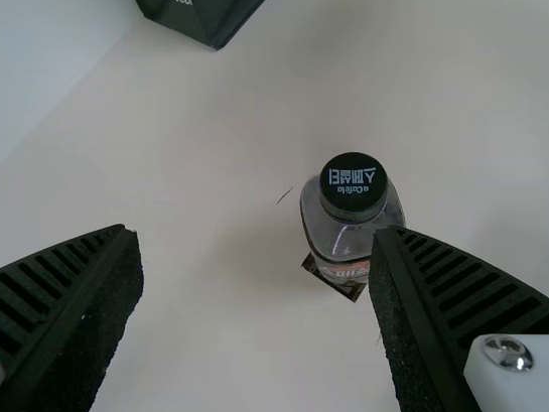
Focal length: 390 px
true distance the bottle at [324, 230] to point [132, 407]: 26 centimeters.
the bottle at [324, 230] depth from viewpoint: 24 centimeters.
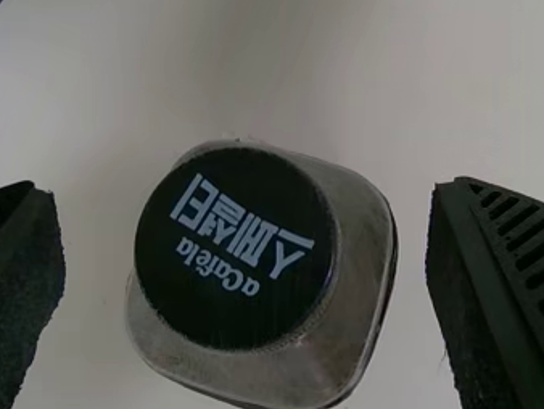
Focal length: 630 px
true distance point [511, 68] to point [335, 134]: 9 centimeters.
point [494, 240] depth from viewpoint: 10 centimeters.
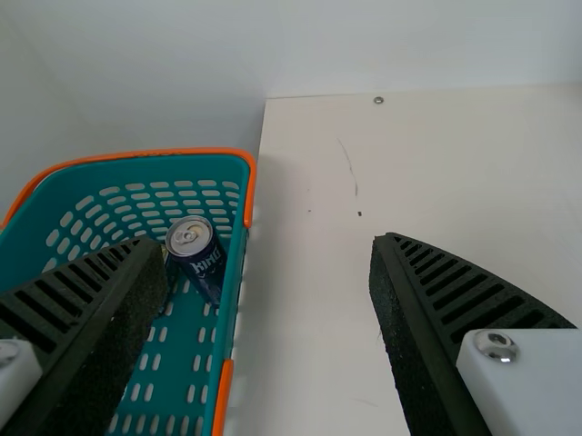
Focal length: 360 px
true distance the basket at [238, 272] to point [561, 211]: 35 centimeters.
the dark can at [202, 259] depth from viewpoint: 40 centimeters.
